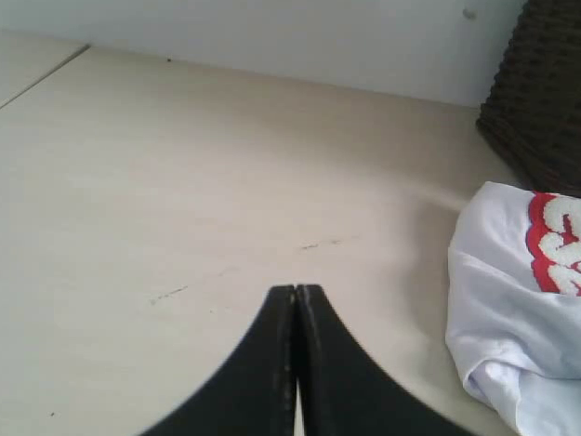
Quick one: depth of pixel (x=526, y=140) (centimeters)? 50.4 centimeters
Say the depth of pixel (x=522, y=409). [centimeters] 28.2 centimeters
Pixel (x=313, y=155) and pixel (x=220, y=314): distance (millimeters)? 243 millimeters
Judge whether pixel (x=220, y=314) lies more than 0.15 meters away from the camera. Yep
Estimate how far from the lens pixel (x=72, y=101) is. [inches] 21.2 inches
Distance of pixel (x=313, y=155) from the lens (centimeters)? 50.9 centimeters
